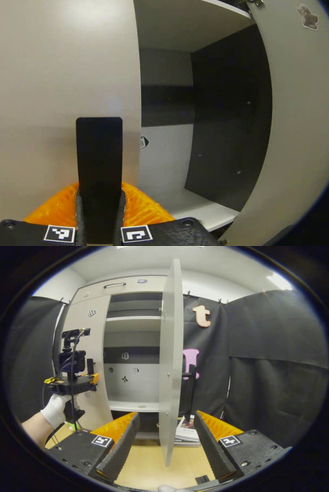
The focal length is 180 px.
How far off is the spot at pixel (150,17) from whoever took this picture?
Options: 3.0 inches | 5.3 inches | 9.5 inches
Answer: 9.5 inches
Could you estimate how far the spot at pixel (77,205) is from the camera?
Options: 14.0 inches | 7.1 inches | 3.6 inches | 1.9 inches
Answer: 3.6 inches
distance camera the spot at pixel (128,94)
Options: 4.2 inches | 5.9 inches | 2.1 inches | 3.0 inches
Answer: 5.9 inches
depth from camera for the dark side panel near (228,115)
Options: 14.4 inches | 25.7 inches
Answer: 14.4 inches
